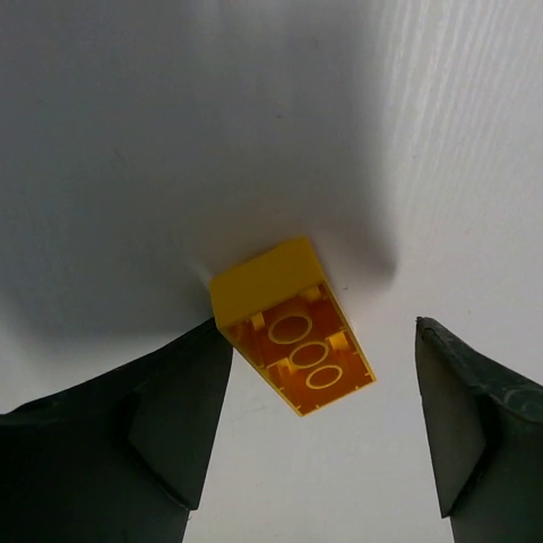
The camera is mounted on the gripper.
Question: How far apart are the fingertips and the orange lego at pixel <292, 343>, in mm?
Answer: 20

